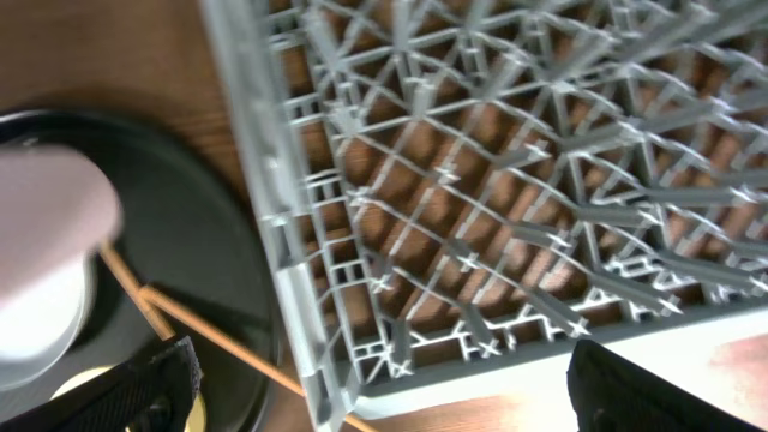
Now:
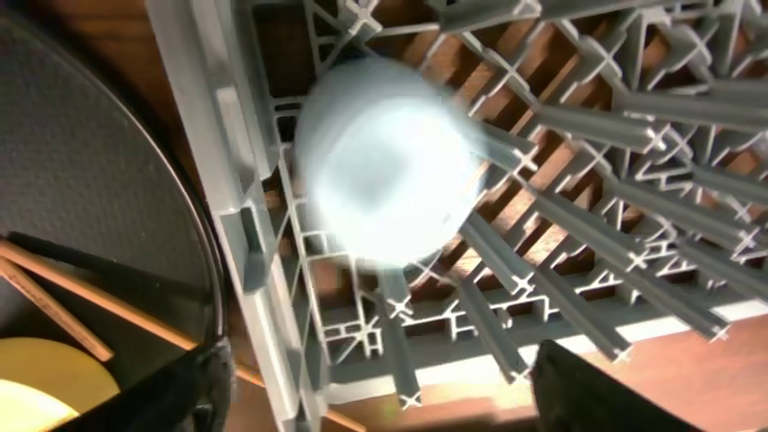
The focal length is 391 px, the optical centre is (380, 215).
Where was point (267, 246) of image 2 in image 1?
[297, 251]
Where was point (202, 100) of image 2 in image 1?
[254, 158]
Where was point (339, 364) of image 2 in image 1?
[368, 383]
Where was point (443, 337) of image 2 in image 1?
[458, 362]
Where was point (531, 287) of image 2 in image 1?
[526, 306]
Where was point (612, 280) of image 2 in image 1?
[605, 296]
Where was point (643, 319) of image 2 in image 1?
[646, 333]
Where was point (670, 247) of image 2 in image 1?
[654, 263]
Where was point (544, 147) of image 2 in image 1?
[512, 191]
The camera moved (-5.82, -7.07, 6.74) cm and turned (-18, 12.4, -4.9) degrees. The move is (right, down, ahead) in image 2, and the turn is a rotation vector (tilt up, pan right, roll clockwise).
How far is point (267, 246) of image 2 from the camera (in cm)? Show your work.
In image 1: (297, 251)
Lens distortion: small
With the camera's turn undone = (297, 251) rotated by (18, -12.4, 4.9) degrees = (201, 112)
Parallax in y = 112 - 246 = -134 px
Pixels from centre = 112 - 215 = -103 px
Depth = (focal length × move down - pixels from centre × move ahead) / parallax = (391 × (-7.07) - (-103) × 6.74) / (-134) = (-2764.37 - (-694.22)) / (-134) = -2070.15 / (-134) = 15.4 cm
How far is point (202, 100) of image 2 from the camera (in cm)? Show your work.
In image 1: (254, 158)
Lens distortion: small
With the camera's turn undone = (254, 158) rotated by (18, -12.4, 4.9) degrees = (142, -11)
Parallax in y = -11 - 100 = -111 px
Pixels from centre = -11 - 215 = -226 px
Depth = (focal length × move down - pixels from centre × move ahead) / parallax = (391 × (-7.07) - (-226) × 6.74) / (-111) = (-2764.37 - (-1523.24)) / (-111) = -1241.13 / (-111) = 11.2 cm
